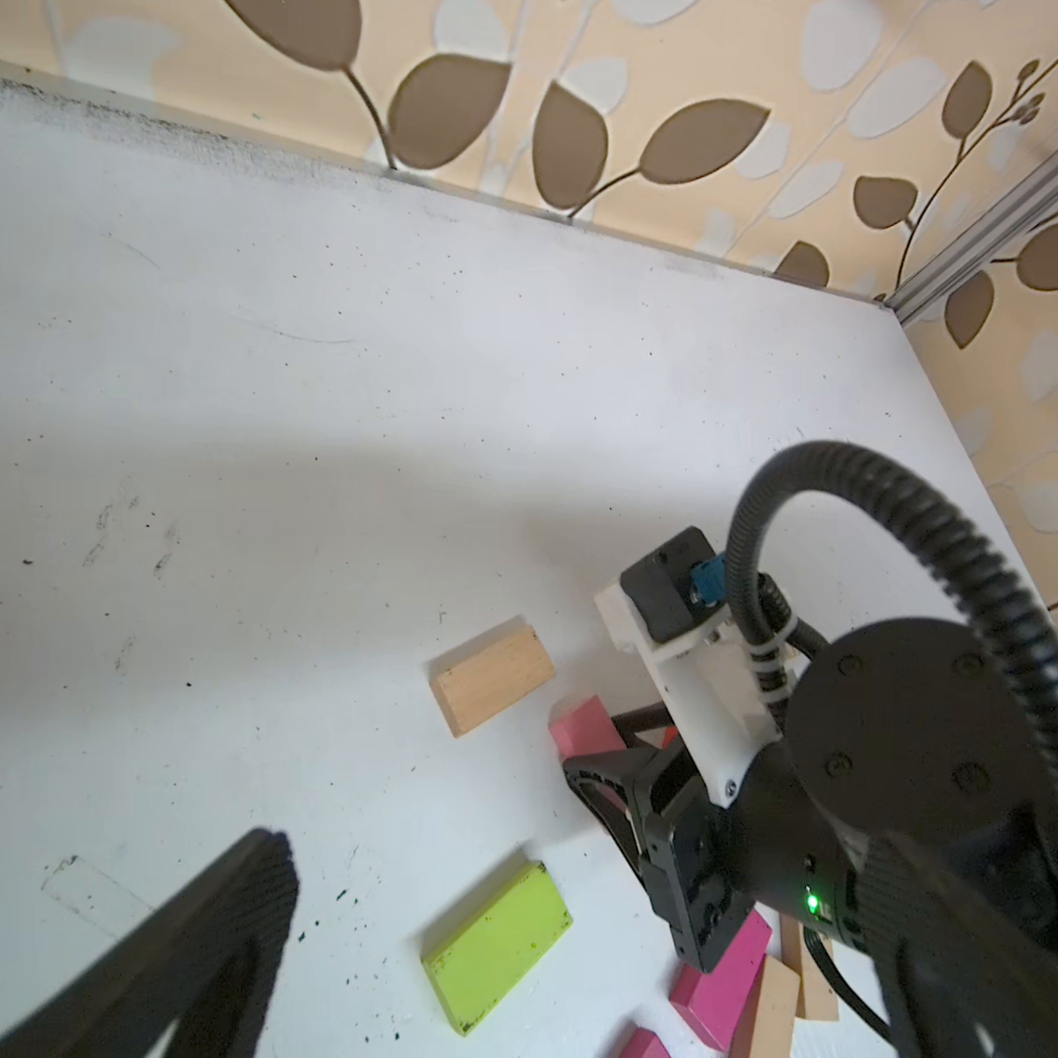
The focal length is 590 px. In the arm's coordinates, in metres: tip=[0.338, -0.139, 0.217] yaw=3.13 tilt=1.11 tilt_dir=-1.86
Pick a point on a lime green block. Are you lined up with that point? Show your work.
Lime green block: pixel (474, 967)
Spot straight below the gripper: (355, 902)
Error right in the picture: about 0.049 m
Error up in the picture: about -0.021 m
Picture right, in the arm's axes = (cos(yaw), sin(yaw)) = (cos(3.13), sin(3.13)) = (-1.000, 0.012)
Picture up, in the arm's axes = (-sin(yaw), cos(yaw)) = (-0.012, -1.000)
Move = error right * picture right + error up * picture up = 0.049 * (-1.000, 0.012) + (-0.021) * (-0.012, -1.000) = (-0.049, 0.022) m
Target = tip + move = (0.338, -0.139) + (-0.049, 0.022) = (0.289, -0.117) m
Distance to move = sqrt((-0.049)^2 + 0.022^2) = 0.054 m
Lined up (within 0.02 m)? 0.054 >= 0.02, so no
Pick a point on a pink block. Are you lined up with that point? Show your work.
Pink block: pixel (710, 997)
Spot straight below the gripper: (355, 902)
Error right in the picture: about 0.171 m
Error up in the picture: about -0.036 m
Picture right, in the arm's axes = (cos(yaw), sin(yaw)) = (cos(3.13), sin(3.13)) = (-1.000, 0.012)
Picture up, in the arm's axes = (-sin(yaw), cos(yaw)) = (-0.012, -1.000)
Move = error right * picture right + error up * picture up = 0.171 * (-1.000, 0.012) + (-0.036) * (-0.012, -1.000) = (-0.171, 0.038) m
Target = tip + move = (0.338, -0.139) + (-0.171, 0.038) = (0.167, -0.101) m
Distance to move = sqrt((-0.171)^2 + 0.038^2) = 0.175 m
Lined up (within 0.02 m)? 0.175 >= 0.02, so no
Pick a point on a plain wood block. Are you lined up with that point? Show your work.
Plain wood block: pixel (769, 1019)
Spot straight below the gripper: (355, 902)
Error right in the picture: about 0.207 m
Error up in the picture: about -0.046 m
Picture right, in the arm's axes = (cos(yaw), sin(yaw)) = (cos(3.13), sin(3.13)) = (-1.000, 0.012)
Picture up, in the arm's axes = (-sin(yaw), cos(yaw)) = (-0.012, -1.000)
Move = error right * picture right + error up * picture up = 0.207 * (-1.000, 0.012) + (-0.046) * (-0.012, -1.000) = (-0.206, 0.048) m
Target = tip + move = (0.338, -0.139) + (-0.206, 0.048) = (0.132, -0.091) m
Distance to move = sqrt((-0.206)^2 + 0.048^2) = 0.212 m
Lined up (within 0.02 m)? 0.212 >= 0.02, so no
